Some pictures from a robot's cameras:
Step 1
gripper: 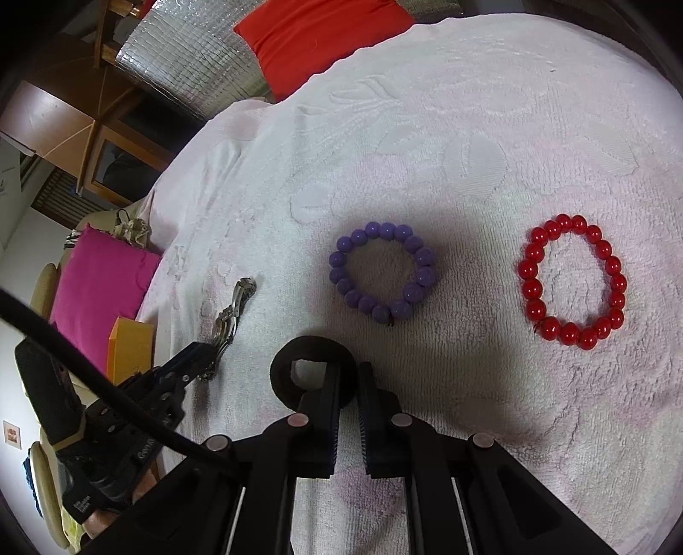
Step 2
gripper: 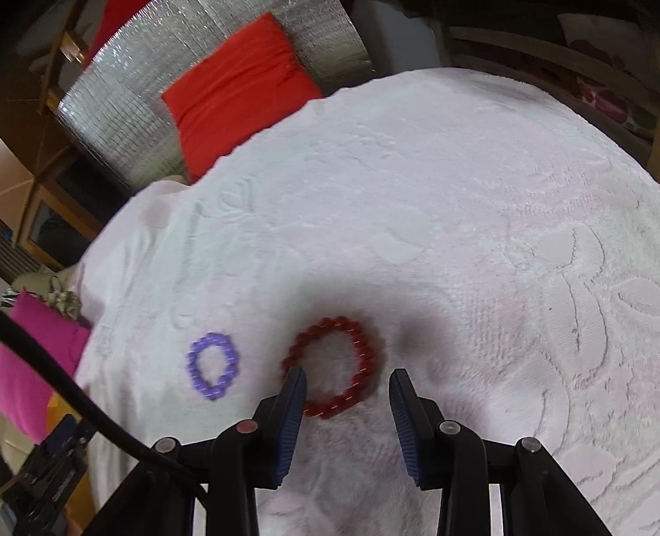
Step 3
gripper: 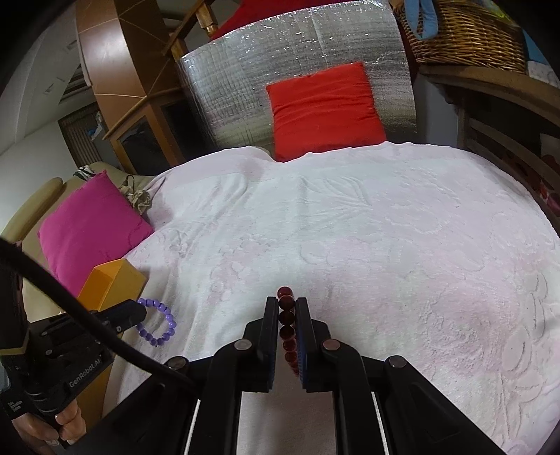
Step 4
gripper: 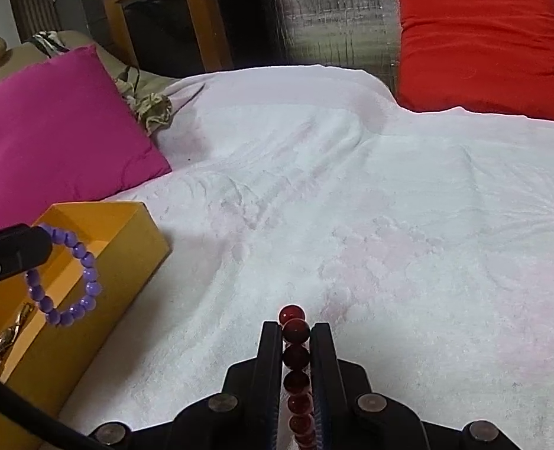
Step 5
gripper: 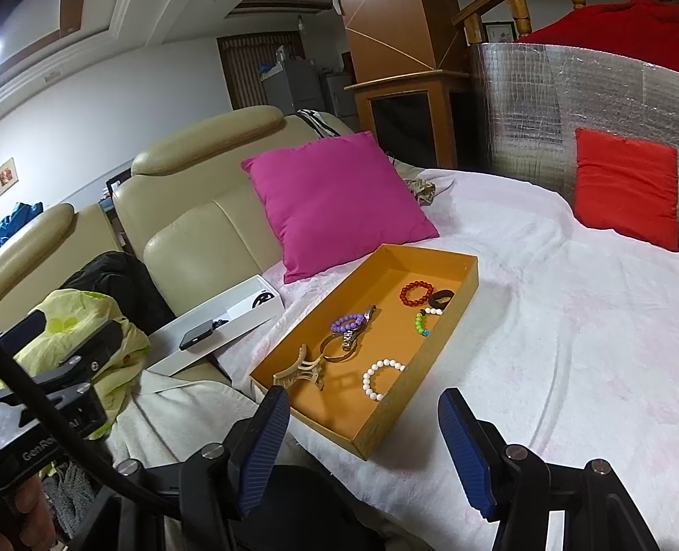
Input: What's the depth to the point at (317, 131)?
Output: 1.064 m
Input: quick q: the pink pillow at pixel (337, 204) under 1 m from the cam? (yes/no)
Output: yes
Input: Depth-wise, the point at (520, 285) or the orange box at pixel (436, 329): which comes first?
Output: the orange box at pixel (436, 329)
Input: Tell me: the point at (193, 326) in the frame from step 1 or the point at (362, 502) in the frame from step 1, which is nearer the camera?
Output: the point at (362, 502) in the frame from step 1
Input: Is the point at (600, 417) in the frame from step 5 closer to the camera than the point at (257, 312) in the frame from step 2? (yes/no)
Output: no
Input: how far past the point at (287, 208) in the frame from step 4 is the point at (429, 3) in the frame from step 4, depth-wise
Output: 0.286 m
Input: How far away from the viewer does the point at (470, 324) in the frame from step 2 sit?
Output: 0.134 m
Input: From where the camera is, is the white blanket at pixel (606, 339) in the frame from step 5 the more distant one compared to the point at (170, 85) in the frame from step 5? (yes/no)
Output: no
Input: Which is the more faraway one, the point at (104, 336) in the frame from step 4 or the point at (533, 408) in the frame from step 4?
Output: the point at (104, 336) in the frame from step 4
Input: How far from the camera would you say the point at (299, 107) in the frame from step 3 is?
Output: 0.677 m
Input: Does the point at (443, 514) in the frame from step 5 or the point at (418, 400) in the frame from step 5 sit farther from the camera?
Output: the point at (418, 400) in the frame from step 5
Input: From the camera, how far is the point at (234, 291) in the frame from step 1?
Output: 0.194 m
